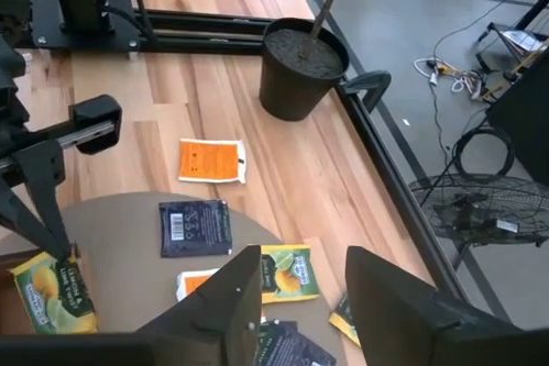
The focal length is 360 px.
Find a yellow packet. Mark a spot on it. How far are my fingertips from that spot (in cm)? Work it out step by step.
Where the fingertips would meet: pixel (308, 260), depth ≈ 10.9 cm
Yellow packet: pixel (51, 286), depth ≈ 26.3 cm
Forward = object depth - fingertip depth = 26.3 - 10.9 = 15.4 cm
Right of the fingertips ≈ -17.7 cm
Down from the fingertips ≈ 4.6 cm
Straight-line distance = √(forward² + right² + down²) = √(15.4² + (-17.7)² + 4.6²) = 23.9 cm
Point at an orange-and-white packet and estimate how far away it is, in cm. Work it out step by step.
Location: (212, 158)
Edge pixels: (180, 160), (245, 162)
Size in pixels = √((245 - 180)² + (162 - 160)²) = 65 px
True size ≈ 8.0 cm
Depth = focal length × true size / size in pixels = 360 × 8.0 / 65 = 44.3 cm
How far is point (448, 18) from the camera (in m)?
2.864
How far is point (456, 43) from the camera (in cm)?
266.4
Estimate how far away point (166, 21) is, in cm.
53.5
